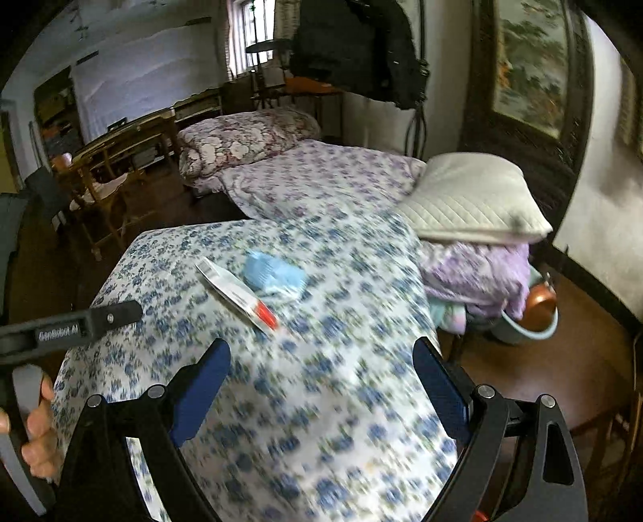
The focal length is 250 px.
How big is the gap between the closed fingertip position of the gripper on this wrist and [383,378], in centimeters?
10.2

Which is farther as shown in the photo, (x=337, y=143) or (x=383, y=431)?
(x=337, y=143)

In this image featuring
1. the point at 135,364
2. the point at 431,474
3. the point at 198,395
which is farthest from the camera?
the point at 135,364

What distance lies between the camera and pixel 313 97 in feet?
4.67

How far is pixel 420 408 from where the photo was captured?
0.17 m

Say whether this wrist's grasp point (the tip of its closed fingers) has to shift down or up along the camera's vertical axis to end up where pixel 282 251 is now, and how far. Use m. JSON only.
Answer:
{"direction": "up", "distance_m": 0.067}

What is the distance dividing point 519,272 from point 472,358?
1.537 ft

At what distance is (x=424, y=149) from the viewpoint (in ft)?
3.84

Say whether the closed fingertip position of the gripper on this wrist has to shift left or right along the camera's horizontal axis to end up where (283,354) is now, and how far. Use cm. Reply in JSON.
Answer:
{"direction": "left", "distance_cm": 3.7}

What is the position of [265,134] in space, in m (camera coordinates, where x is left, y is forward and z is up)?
(0.311, 1.173, 0.763)

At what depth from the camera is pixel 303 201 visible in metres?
0.71

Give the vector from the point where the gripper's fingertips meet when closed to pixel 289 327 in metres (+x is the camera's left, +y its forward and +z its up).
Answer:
(0.034, 0.114, -0.017)

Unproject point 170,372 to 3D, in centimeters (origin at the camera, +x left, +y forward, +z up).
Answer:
(15.3, 20.3, -10.0)

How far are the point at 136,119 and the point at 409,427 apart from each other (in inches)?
85.53

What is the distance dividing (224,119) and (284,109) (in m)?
0.41

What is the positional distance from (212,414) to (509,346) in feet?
3.14

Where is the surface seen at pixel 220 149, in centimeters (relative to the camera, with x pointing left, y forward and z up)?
(50.4, 103.5, 61.1)

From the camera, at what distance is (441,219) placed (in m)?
0.47

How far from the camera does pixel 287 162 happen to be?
1.18 metres

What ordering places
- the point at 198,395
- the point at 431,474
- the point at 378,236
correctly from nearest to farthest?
the point at 198,395
the point at 431,474
the point at 378,236

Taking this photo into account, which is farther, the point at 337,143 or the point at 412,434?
the point at 337,143

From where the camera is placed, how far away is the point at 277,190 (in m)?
0.80

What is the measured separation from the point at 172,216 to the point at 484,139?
1.89 meters

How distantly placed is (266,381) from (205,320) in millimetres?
104

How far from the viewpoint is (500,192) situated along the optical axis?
1.394ft

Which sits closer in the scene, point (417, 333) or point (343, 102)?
point (417, 333)

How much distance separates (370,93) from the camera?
0.88 meters
